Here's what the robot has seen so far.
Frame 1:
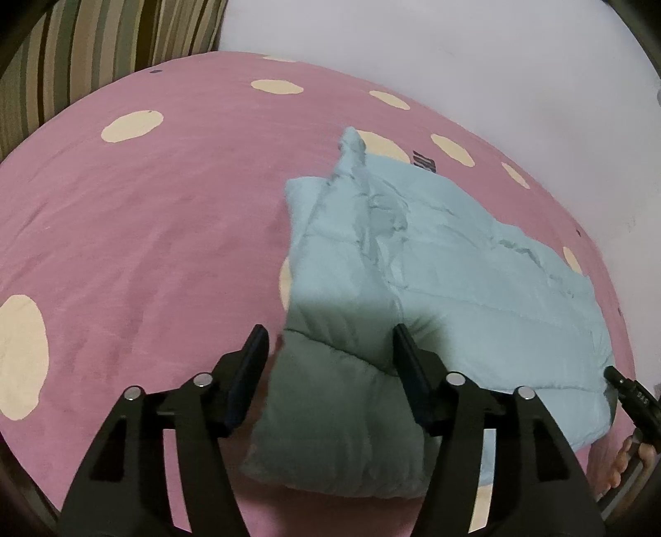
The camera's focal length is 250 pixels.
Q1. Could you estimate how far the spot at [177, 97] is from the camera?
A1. 0.296 m.

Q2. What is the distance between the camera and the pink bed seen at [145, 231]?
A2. Its depth is about 0.155 m.

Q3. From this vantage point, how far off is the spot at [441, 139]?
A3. I'd estimate 0.449 m.

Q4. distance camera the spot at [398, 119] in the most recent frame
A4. It's 0.435 m away.

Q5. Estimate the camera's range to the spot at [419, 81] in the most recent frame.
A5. Around 0.557 m.

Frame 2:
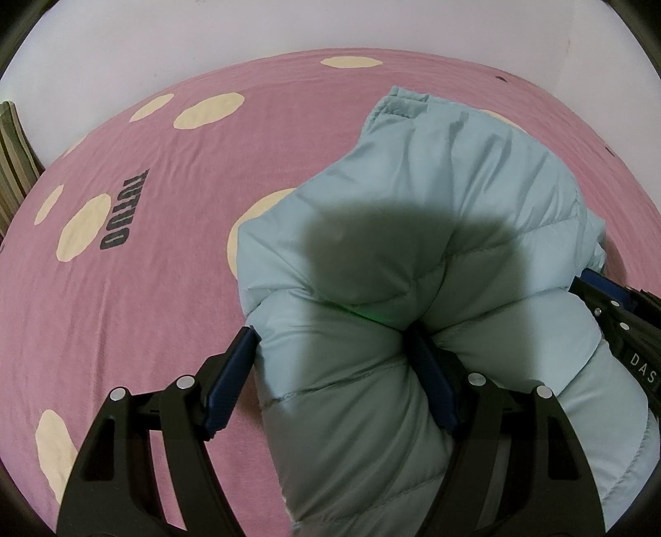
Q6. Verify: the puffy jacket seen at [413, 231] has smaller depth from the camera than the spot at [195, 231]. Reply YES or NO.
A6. YES.

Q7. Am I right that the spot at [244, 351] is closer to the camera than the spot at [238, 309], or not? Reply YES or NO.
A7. YES.

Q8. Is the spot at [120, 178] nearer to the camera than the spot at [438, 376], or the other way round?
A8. The spot at [438, 376] is closer.

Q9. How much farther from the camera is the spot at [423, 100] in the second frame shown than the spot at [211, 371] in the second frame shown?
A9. Roughly 0.021 m farther from the camera.

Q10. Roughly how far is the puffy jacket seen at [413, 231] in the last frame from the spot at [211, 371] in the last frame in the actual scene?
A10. roughly 0.082 m

